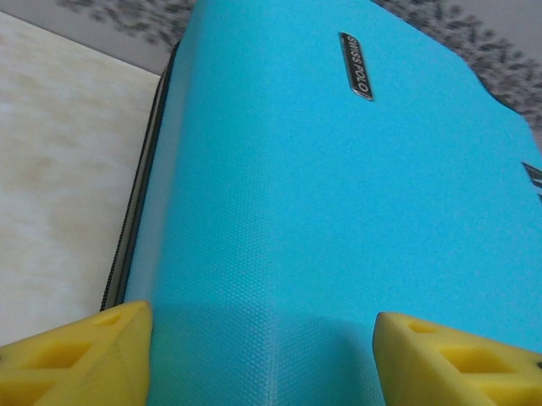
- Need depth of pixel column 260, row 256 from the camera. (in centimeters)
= 10
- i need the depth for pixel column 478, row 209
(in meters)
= 0.17
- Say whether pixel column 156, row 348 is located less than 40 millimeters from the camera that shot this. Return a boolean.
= false
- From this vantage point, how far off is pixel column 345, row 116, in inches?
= 6
